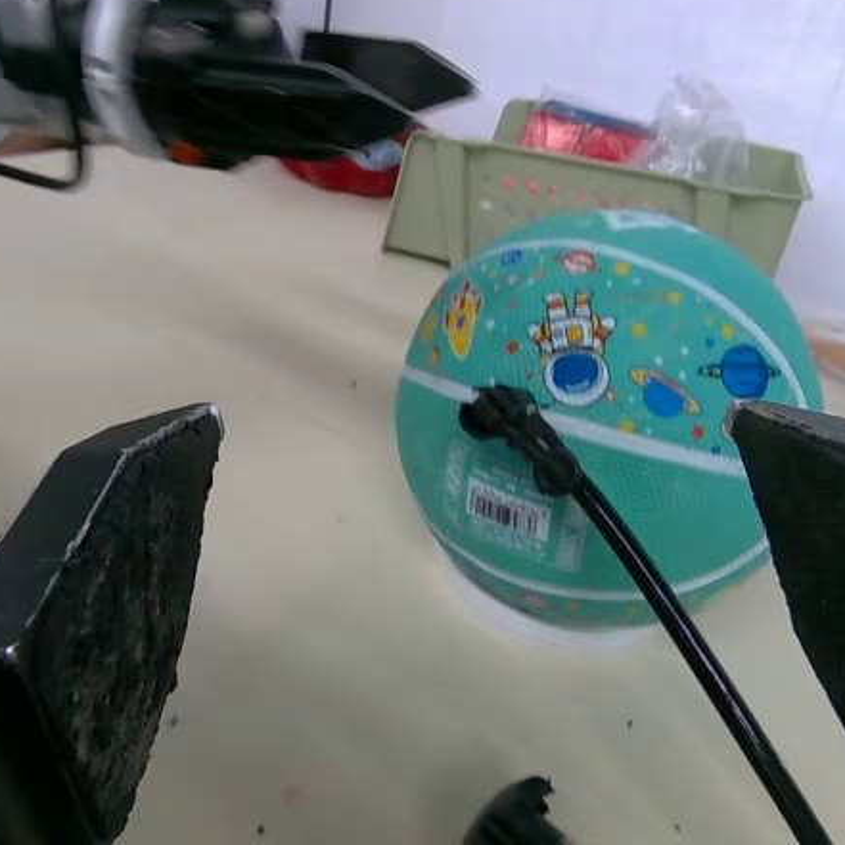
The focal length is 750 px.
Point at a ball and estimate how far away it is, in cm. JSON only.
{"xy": [629, 319], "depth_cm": 24.7}
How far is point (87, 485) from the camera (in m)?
0.069
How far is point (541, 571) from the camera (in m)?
0.265
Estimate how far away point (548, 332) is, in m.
0.253
